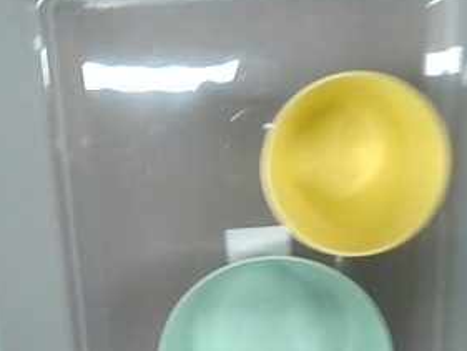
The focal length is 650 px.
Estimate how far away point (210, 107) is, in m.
0.35
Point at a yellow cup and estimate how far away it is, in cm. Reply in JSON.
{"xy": [356, 150], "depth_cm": 34.9}
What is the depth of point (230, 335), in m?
0.38
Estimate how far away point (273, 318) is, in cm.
37.7
